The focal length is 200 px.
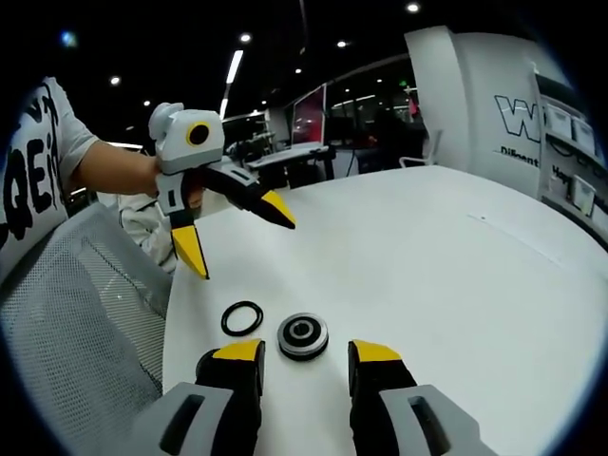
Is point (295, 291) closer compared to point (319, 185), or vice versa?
point (295, 291)

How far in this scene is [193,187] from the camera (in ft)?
0.727

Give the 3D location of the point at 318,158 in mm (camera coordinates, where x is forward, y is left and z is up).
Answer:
(696, -42, 306)

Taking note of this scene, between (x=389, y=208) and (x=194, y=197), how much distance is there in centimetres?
36.0

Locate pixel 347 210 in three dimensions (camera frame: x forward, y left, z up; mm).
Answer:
(409, -83, 64)

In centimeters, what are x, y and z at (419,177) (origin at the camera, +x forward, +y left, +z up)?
(62.2, -40.6, 23.2)

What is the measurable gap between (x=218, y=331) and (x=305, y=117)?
776 mm

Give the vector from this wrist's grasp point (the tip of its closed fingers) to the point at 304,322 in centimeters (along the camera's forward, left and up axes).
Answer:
(3.4, 0.6, -0.7)

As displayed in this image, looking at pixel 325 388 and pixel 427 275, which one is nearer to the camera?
pixel 325 388

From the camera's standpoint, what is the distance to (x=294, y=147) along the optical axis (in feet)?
2.678

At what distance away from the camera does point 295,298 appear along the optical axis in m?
0.212

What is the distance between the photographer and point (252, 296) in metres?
0.222

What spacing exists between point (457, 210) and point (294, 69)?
3877mm

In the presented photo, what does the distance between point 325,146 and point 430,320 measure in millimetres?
597

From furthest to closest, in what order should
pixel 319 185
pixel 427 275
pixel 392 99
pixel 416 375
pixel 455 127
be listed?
pixel 392 99
pixel 455 127
pixel 319 185
pixel 427 275
pixel 416 375

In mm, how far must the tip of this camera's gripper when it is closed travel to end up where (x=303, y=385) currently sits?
50

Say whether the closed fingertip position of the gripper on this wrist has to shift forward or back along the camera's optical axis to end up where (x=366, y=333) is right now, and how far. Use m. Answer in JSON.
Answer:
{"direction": "forward", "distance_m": 0.035}

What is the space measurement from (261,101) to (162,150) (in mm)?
4686

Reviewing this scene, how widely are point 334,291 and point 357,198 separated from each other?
0.318m

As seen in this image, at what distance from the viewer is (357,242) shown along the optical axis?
29.6 centimetres

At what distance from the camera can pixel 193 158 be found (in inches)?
7.02

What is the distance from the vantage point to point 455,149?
138.0 cm

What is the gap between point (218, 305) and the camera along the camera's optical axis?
0.702 ft

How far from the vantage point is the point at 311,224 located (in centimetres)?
37.1

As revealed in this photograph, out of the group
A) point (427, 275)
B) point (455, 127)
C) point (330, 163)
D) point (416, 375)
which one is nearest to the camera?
point (416, 375)

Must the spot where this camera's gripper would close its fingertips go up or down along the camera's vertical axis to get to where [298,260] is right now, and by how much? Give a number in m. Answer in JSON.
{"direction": "up", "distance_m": 0.035}

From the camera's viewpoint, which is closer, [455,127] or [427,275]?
[427,275]
